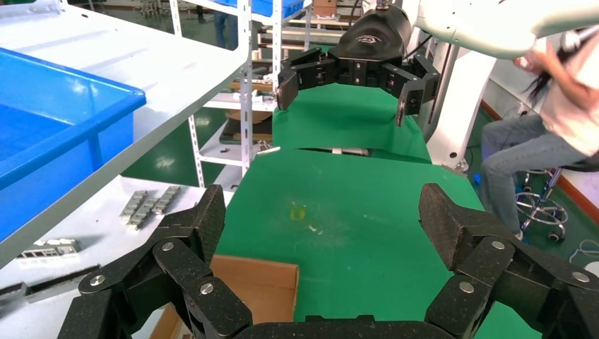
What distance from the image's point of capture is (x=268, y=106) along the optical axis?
1.514m

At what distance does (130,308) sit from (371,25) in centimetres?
34.5

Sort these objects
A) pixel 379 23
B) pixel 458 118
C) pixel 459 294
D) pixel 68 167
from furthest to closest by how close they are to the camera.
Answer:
pixel 458 118 → pixel 379 23 → pixel 68 167 → pixel 459 294

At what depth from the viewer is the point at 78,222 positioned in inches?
31.48

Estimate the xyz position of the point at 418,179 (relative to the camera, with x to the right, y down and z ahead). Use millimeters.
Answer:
(328, 18, 852)

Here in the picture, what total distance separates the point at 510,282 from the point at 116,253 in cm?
82.4

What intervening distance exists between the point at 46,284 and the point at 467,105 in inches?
82.61

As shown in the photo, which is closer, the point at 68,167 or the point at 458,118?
the point at 68,167

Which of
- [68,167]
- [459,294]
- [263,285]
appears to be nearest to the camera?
[459,294]

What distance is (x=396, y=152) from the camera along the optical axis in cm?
141.1

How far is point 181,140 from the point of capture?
253.3 centimetres

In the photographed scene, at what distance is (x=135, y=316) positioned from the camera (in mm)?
99

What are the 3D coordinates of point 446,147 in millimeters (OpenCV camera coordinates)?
(977, -174, 2043)

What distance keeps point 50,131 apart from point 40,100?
0.049 meters

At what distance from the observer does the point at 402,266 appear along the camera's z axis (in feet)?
1.921

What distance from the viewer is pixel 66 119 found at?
1.242ft

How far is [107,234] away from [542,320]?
0.894 metres

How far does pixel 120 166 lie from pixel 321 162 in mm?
617

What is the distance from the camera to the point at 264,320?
18.77 inches

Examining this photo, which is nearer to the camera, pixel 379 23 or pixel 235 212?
pixel 379 23

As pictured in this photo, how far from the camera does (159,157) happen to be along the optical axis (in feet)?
7.513

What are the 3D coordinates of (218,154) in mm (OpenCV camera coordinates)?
(-487, -113, 1833)
